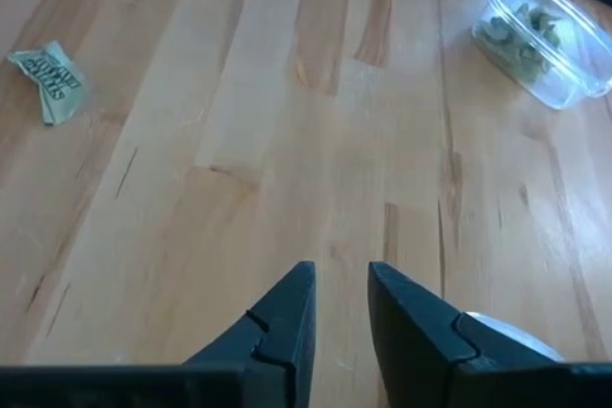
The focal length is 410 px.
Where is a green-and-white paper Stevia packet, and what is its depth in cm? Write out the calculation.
Location: (46, 65)
Opposite edges: (35, 49), (73, 115)
Span in the image = sqrt((73 - 35)**2 + (115 - 49)**2) = 76 px
Actual span ~ 4.7 cm
Depth = focal length * actual span / span in the image = 410 * 4.7 / 76 = 25.4 cm
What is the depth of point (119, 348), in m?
0.199
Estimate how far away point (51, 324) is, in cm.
19.4
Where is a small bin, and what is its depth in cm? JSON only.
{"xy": [536, 34], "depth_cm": 36.8}
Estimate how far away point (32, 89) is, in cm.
24.0
